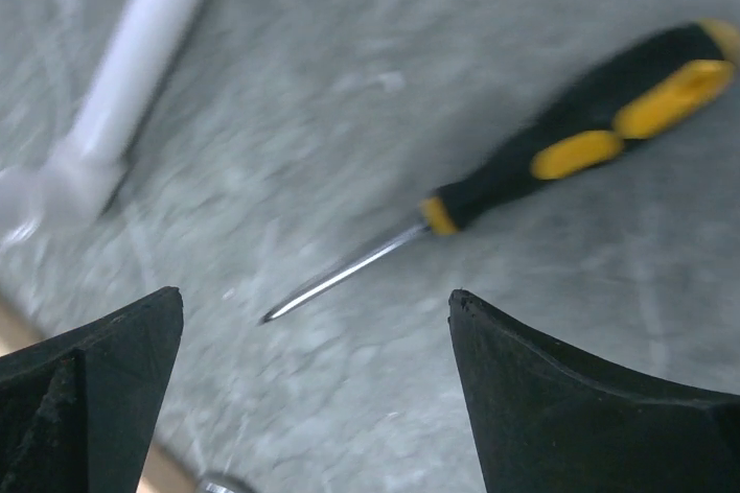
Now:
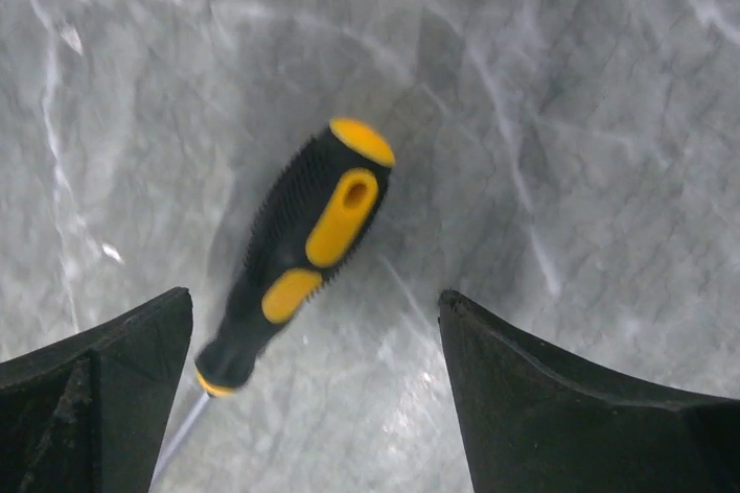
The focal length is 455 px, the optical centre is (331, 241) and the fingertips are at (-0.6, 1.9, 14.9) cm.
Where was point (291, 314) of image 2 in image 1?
[565, 175]
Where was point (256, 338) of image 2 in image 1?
[507, 192]
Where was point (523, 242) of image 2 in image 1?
out of view
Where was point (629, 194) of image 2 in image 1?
out of view
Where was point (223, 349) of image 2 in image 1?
[465, 190]
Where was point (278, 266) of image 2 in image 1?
[580, 124]
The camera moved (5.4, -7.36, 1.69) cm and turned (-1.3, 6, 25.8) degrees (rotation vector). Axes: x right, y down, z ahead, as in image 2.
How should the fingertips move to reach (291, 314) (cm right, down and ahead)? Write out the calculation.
Match in image 1: (565, 175)
Lens distortion: small
Without the rotation = (565, 175) rotated by (1.3, -6, -25.8) degrees = (459, 86)
Parallax in y = 86 - 314 = -228 px
Pixels from centre = 86 - 241 = -155 px
Depth = (focal length * move down - pixels from centre * move ahead) / parallax = (455 * (-7.36) - (-155) * 1.69) / (-228) = (-3348.8 - (-261.95)) / (-228) = -3086.85 / (-228) = 13.5 cm
Right of the camera = (x - centre x) * depth / focal length = (291 - 331) * 13.5 / 455 = -1.2 cm
Down from the camera = (y - centre y) * depth / focal length = (314 - 241) * 13.5 / 455 = 2.2 cm
Offset = (right, down, depth) - fingertips = (-1.2, 2.2, 13.5) - (-0.6, 1.9, 14.9) = (-0.6, 0.3, -1.4) cm
Between the fingers? yes
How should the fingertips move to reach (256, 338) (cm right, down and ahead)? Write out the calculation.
Match in image 1: (507, 192)
Lens distortion: small
Without the rotation = (507, 192) rotated by (1.3, -6, -25.8) degrees = (417, 124)
Parallax in y = 124 - 338 = -214 px
Pixels from centre = 124 - 241 = -117 px
Depth = (focal length * move down - pixels from centre * move ahead) / parallax = (455 * (-7.36) - (-117) * 1.69) / (-214) = (-3348.8 - (-197.73)) / (-214) = -3151.07 / (-214) = 14.7 cm
Right of the camera = (x - centre x) * depth / focal length = (256 - 331) * 14.7 / 455 = -2.4 cm
Down from the camera = (y - centre y) * depth / focal length = (338 - 241) * 14.7 / 455 = 3.1 cm
Offset = (right, down, depth) - fingertips = (-2.4, 3.1, 14.7) - (-0.6, 1.9, 14.9) = (-1.8, 1.2, -0.2) cm
Between the fingers? yes
